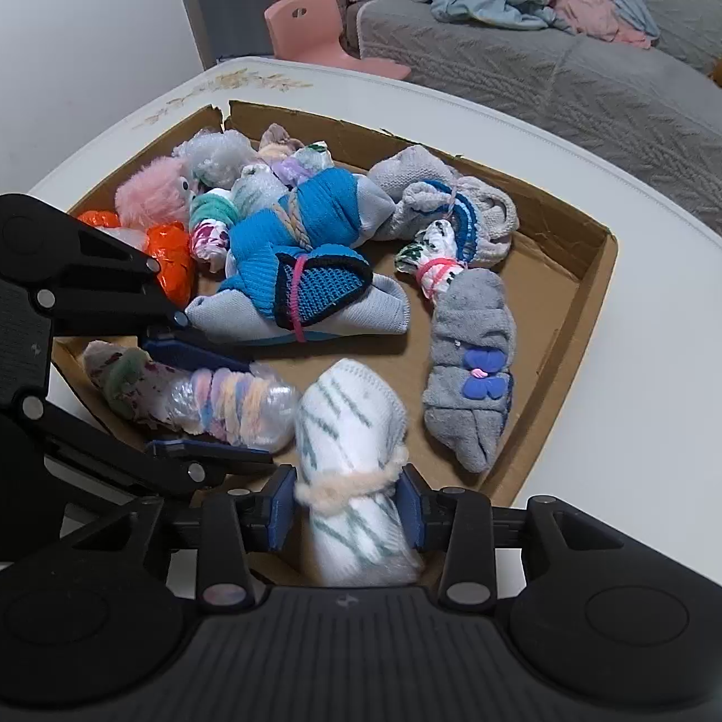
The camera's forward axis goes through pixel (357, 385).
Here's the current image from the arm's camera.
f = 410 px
**Question:** Assuming the axes x right, y down, z forward, what is the location of the grey sock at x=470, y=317 in inches relative to the camera?
**Answer:** (1.8, -0.9, 5.8)

